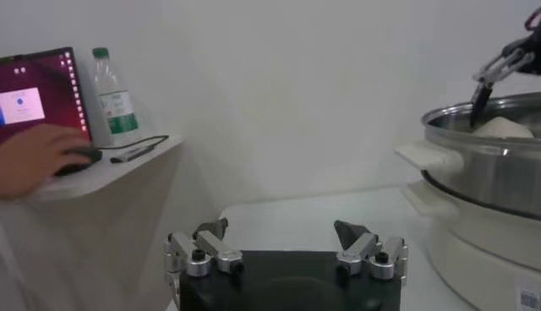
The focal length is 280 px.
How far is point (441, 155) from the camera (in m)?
0.309
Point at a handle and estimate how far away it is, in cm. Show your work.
Pixel: (428, 156)
Opposite edges: (400, 147), (461, 168)
Span in pixels = sqrt((461 - 400)**2 + (168 - 147)**2) = 65 px
Real span ~ 7.9 cm
Distance = focal length * real span / span in pixels = 280 * 7.9 / 65 = 34.0 cm
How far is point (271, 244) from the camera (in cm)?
54.9
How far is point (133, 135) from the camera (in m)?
0.698
